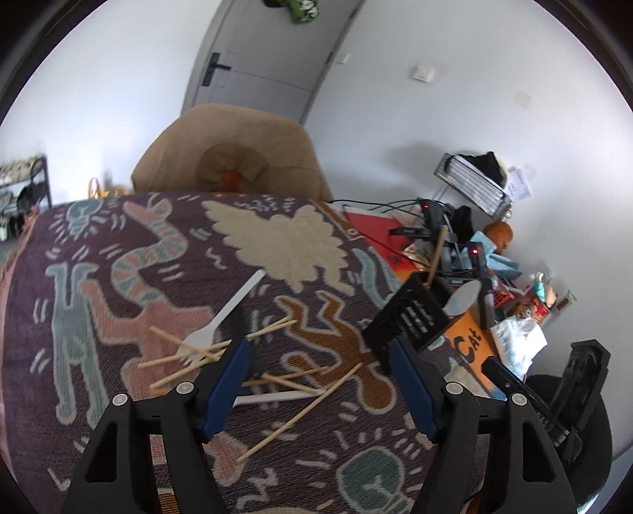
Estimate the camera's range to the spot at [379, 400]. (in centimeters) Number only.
26.1
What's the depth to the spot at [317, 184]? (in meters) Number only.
0.643
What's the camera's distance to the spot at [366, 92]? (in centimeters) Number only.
103.8
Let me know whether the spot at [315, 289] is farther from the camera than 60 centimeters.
No.
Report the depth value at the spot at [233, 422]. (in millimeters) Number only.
186
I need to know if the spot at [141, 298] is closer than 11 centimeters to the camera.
No.
